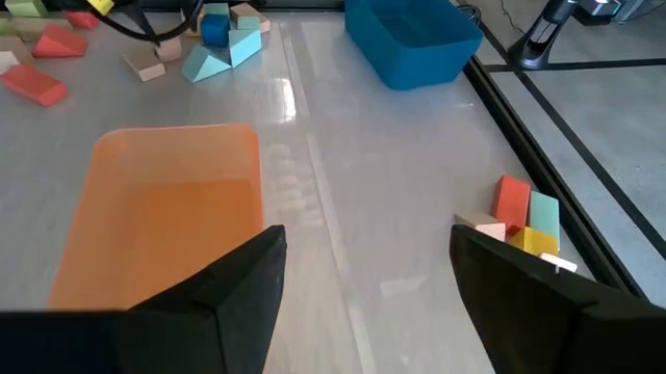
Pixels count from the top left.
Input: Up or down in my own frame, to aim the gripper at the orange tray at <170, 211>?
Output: down
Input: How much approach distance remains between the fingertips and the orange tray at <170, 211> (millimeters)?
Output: 186 millimeters
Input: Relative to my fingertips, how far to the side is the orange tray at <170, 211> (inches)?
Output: left 6.3 inches
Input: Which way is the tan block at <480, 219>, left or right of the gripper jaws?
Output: right
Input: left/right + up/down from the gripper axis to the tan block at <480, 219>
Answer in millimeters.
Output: right 129 millimeters, then down 84 millimeters
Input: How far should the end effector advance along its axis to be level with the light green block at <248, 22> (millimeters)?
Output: 413 millimeters
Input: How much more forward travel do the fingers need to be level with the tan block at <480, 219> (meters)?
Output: 0.192 meters
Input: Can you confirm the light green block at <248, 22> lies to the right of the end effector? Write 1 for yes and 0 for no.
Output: 0
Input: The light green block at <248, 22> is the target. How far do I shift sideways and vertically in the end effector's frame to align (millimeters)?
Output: left 125 millimeters, then up 106 millimeters
